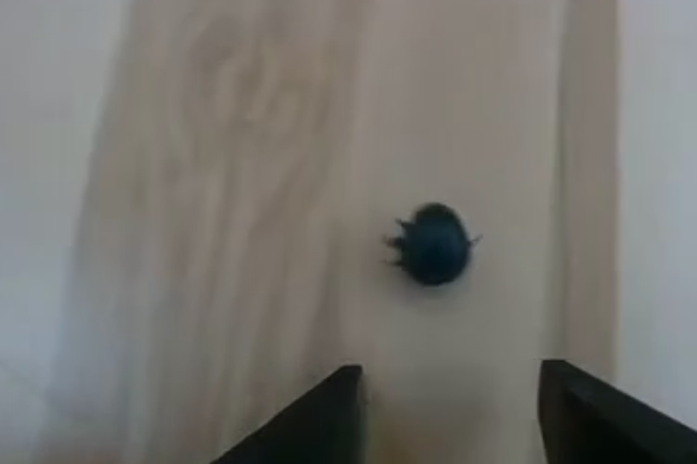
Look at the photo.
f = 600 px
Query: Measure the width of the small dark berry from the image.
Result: 15 mm.
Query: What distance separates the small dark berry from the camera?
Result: 116 mm.
